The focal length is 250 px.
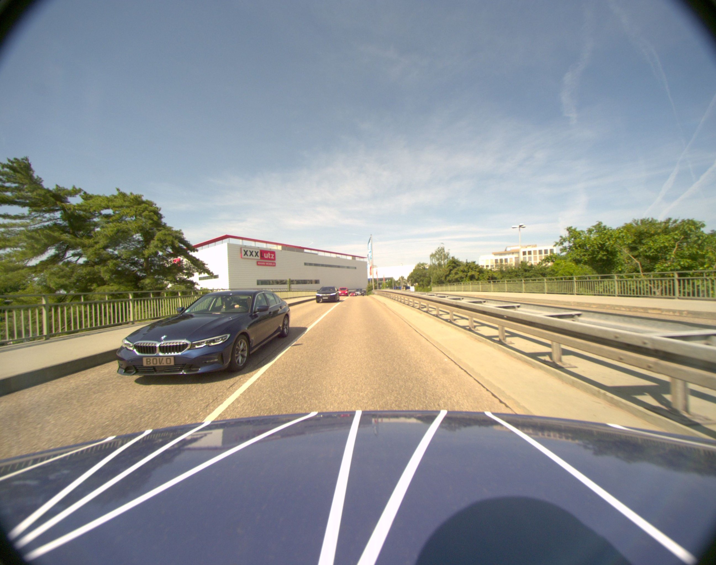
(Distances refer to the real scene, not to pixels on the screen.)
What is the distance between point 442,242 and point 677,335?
39936 millimetres

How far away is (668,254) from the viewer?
16285 mm

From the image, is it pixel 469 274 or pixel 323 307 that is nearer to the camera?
pixel 323 307

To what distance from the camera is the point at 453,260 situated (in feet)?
129

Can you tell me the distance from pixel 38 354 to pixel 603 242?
26.6m

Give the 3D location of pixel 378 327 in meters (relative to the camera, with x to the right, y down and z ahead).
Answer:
(0.69, 1.53, 9.04)

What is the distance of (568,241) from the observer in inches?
769

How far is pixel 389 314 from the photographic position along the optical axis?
41.3ft

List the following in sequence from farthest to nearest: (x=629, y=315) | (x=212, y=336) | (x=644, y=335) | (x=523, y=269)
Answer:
1. (x=523, y=269)
2. (x=629, y=315)
3. (x=644, y=335)
4. (x=212, y=336)

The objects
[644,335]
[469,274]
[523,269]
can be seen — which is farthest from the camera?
[523,269]

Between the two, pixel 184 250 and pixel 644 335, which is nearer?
pixel 644 335

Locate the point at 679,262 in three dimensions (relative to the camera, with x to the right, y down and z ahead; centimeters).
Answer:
(1966, -143, 1545)

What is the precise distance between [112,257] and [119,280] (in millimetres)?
1505

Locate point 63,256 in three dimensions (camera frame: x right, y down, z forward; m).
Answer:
(-20.58, -1.98, 17.46)

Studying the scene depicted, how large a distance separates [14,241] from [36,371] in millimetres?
16499

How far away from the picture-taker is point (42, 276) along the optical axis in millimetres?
14716

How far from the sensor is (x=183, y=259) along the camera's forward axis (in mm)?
17477

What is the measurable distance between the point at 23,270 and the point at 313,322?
784 inches

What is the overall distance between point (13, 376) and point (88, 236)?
58.2 ft

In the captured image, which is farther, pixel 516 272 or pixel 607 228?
pixel 516 272

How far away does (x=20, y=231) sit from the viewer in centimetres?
1478

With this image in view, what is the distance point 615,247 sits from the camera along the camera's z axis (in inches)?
635

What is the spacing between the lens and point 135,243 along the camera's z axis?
54.1 feet
